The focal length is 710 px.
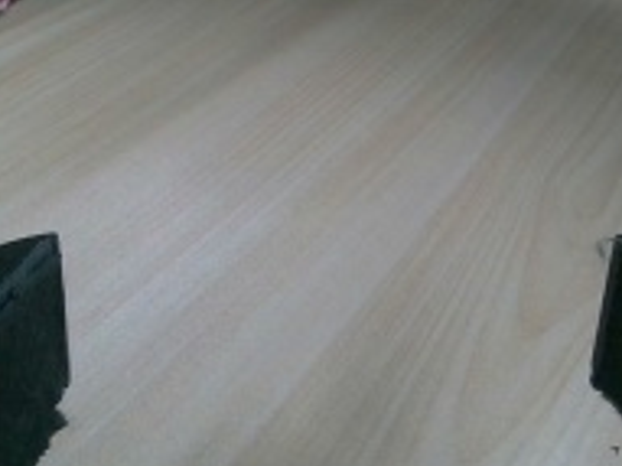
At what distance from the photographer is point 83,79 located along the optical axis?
19.8 centimetres

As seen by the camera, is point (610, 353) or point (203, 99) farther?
point (203, 99)

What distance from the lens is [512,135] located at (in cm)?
23.4

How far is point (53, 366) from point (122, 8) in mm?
162

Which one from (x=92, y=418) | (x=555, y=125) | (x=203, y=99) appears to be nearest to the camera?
(x=92, y=418)

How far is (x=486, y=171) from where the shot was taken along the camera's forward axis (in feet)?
0.721

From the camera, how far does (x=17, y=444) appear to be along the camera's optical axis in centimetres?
7.8

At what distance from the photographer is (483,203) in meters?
0.210

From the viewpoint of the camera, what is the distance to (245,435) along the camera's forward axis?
0.148 meters

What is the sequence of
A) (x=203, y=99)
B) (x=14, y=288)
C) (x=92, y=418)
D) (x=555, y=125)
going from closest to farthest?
1. (x=14, y=288)
2. (x=92, y=418)
3. (x=203, y=99)
4. (x=555, y=125)

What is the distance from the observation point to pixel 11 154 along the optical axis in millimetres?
175

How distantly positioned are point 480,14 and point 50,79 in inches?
6.48

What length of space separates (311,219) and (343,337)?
0.035m

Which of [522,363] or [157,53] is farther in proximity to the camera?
[157,53]

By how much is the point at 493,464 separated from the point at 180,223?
92 millimetres

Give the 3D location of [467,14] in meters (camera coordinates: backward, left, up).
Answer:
(-0.272, -0.059, 0.083)

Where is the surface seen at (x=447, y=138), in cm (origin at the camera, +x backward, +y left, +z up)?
(-22.4, -4.2, 3.0)

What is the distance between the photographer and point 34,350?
0.082 meters

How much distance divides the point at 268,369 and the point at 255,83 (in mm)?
96

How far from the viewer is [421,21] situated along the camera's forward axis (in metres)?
0.262

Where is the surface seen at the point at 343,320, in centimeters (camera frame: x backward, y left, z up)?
(-17.2, -0.8, -2.1)

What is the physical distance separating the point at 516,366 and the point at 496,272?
28mm

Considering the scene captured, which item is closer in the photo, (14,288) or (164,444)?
(14,288)
